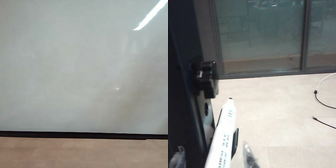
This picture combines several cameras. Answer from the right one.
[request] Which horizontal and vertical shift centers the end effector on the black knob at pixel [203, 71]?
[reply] Left by 5mm / up by 43mm.
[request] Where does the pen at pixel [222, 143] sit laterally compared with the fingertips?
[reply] Right by 4mm.
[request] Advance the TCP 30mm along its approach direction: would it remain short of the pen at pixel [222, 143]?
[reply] No.
